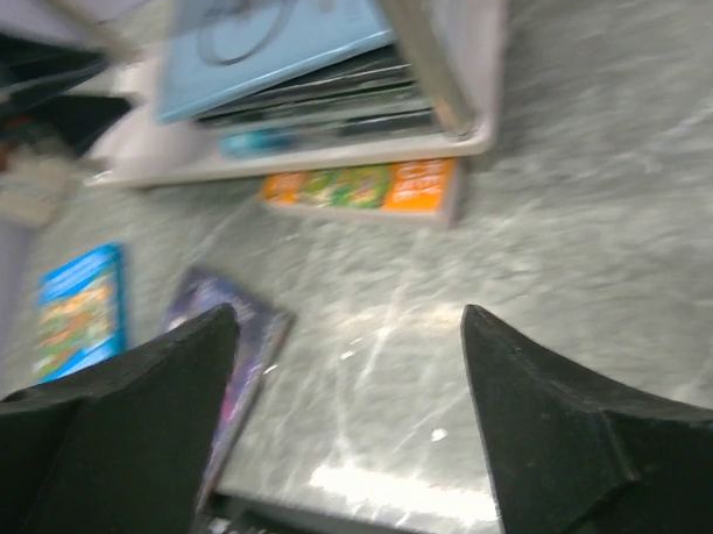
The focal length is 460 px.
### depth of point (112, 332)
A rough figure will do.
55 cm

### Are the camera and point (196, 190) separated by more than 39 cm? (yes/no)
Yes

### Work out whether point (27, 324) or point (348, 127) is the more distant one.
Point (27, 324)

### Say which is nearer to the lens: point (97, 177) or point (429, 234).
Point (429, 234)

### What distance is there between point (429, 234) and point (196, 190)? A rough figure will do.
32 cm

